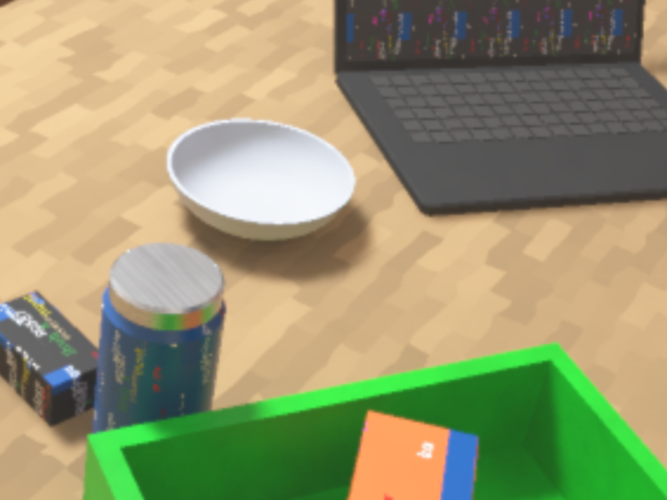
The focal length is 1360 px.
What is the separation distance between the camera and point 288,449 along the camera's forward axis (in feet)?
2.53

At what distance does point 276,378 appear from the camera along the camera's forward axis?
0.89m

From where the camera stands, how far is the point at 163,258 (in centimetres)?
73.9

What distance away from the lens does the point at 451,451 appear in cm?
73.8

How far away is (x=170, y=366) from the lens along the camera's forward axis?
72.3cm

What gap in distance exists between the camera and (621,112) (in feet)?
4.06

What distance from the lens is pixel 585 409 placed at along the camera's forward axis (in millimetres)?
802

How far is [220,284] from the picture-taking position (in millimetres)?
728
